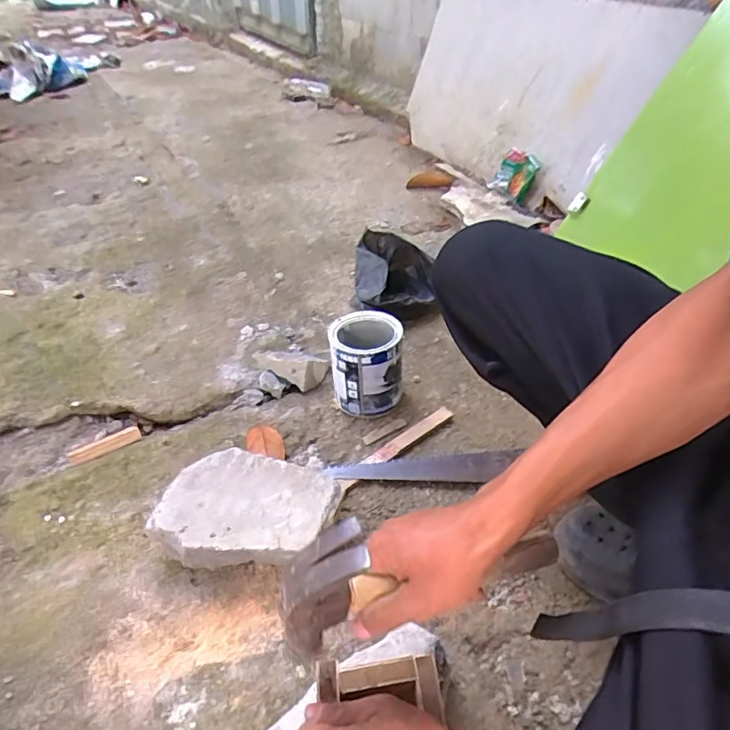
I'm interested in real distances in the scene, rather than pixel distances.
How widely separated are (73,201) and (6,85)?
96.1 cm

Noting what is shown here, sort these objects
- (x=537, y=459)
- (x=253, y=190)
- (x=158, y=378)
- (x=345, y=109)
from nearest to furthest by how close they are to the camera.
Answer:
(x=537, y=459), (x=158, y=378), (x=253, y=190), (x=345, y=109)

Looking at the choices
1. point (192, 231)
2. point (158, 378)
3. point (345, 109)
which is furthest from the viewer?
point (345, 109)

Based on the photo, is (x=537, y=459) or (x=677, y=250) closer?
(x=537, y=459)

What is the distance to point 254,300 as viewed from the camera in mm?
1063

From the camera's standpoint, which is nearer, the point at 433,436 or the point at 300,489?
the point at 300,489

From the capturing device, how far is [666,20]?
1161 millimetres

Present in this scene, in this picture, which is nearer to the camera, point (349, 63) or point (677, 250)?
point (677, 250)

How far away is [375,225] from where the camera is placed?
52.17 inches

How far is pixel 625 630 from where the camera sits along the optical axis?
0.331 meters

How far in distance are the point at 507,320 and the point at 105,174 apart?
1.458m

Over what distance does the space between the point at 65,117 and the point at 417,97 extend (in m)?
1.219

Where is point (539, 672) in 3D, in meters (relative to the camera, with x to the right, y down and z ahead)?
(0.185, 0.326, 0.544)

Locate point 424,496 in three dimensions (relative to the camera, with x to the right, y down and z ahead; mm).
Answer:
(81, 179, 700)

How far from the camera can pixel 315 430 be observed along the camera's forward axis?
792 millimetres

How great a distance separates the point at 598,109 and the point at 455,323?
3.565 ft

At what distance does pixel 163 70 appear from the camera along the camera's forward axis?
8.029 feet

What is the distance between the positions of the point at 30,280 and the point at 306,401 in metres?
0.698

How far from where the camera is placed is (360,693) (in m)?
0.408

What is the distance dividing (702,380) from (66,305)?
42.42 inches

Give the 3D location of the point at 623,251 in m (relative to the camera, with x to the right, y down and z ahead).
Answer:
(0.485, -0.213, 0.963)

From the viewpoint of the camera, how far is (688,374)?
34.4 cm

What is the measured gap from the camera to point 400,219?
135.0cm
